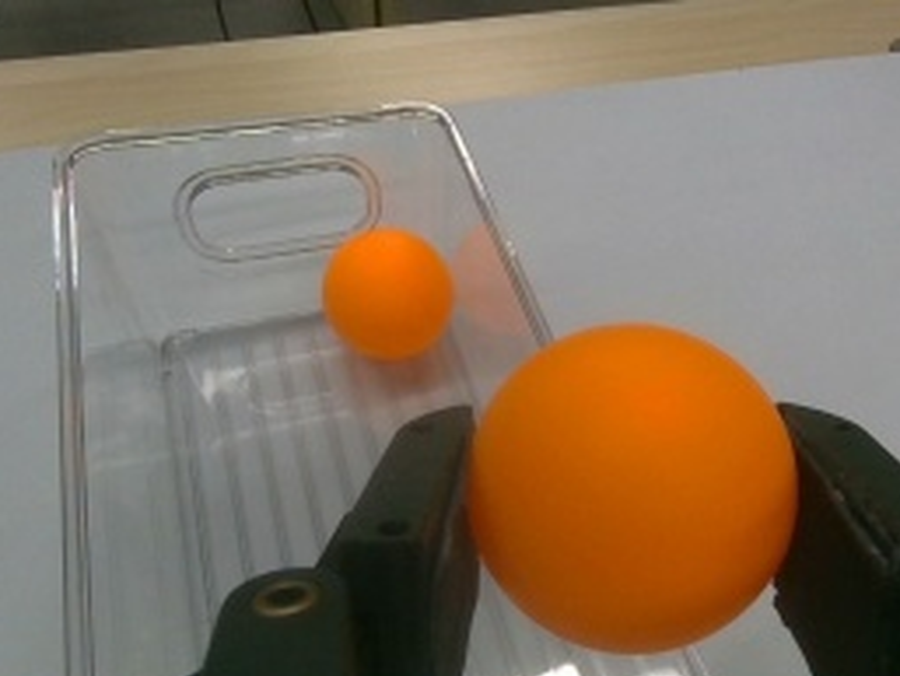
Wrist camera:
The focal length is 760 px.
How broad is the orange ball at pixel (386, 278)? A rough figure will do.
approx. 39 mm
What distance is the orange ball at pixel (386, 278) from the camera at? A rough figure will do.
approx. 225 mm
